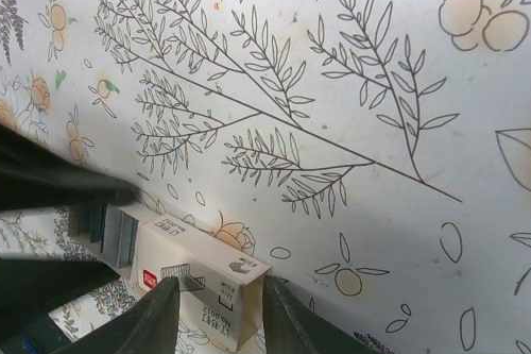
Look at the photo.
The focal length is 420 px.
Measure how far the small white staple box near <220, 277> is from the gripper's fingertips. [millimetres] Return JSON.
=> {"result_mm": 5}
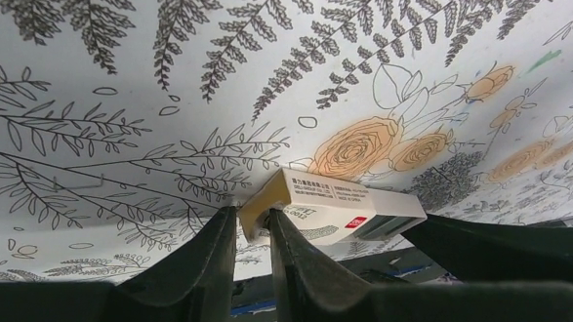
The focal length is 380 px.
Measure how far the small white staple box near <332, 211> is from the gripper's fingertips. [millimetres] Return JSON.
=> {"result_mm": 31}
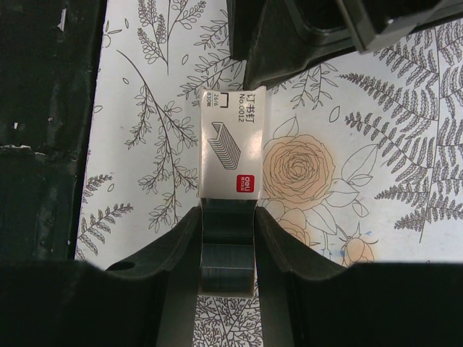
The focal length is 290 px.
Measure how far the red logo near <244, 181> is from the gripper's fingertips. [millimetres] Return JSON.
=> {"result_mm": 23}
